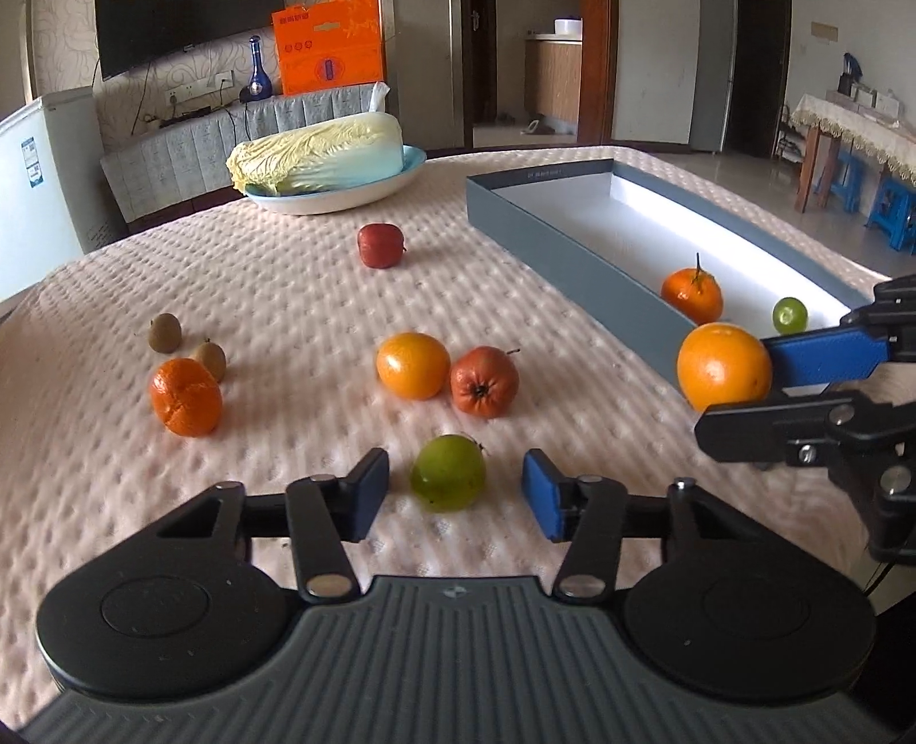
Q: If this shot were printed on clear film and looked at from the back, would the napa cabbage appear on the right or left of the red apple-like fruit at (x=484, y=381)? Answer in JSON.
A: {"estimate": "right"}
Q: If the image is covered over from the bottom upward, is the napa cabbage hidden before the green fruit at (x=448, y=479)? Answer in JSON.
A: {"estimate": "no"}
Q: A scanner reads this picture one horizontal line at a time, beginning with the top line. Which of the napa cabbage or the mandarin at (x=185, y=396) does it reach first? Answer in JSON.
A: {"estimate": "the napa cabbage"}
